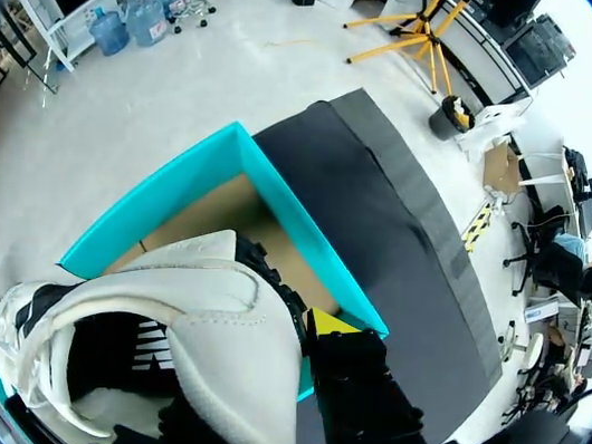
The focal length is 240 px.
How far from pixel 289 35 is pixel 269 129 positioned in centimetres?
156.1

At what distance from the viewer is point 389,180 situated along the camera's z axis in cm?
41.6

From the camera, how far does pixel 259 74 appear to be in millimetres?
1251

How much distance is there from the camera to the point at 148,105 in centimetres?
110.2

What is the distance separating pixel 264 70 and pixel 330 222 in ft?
4.35

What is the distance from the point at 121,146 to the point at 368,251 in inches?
55.58

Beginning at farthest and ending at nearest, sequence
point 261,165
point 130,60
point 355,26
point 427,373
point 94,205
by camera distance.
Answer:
point 355,26 > point 130,60 > point 94,205 > point 427,373 > point 261,165

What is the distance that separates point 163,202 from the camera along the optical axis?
0.27m

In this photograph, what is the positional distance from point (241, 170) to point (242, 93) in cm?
111.8

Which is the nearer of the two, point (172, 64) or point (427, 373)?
point (427, 373)

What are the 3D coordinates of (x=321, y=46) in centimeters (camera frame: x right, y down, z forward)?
(19.0, -129.7, 137.1)

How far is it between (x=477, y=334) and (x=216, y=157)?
0.69 metres

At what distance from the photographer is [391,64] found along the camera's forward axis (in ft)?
4.78

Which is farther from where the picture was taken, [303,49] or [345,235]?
[303,49]

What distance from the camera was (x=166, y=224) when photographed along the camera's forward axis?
0.33 meters

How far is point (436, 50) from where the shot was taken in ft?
5.31

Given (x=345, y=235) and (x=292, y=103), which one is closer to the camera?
(x=345, y=235)

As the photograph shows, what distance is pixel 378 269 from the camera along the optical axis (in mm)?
388

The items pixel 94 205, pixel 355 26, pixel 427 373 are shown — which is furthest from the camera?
pixel 355 26

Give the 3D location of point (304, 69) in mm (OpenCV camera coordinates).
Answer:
(58, -1000, 1308)

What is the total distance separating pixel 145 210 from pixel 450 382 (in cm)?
72.5

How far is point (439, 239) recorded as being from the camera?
1.382 feet

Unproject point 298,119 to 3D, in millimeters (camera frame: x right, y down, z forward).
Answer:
(6, -187, 402)
